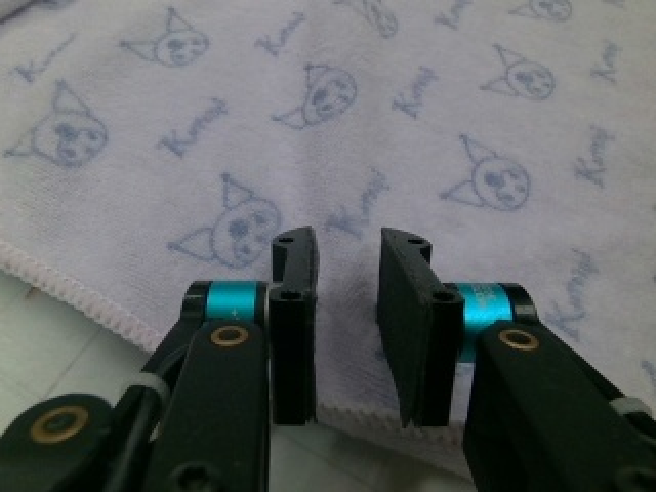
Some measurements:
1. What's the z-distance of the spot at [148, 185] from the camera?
~12.4 cm
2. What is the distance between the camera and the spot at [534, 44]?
~17.6 cm
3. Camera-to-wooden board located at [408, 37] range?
I can't tell, because I don't see any wooden board.
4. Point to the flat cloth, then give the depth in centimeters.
[382, 124], 14.6 cm
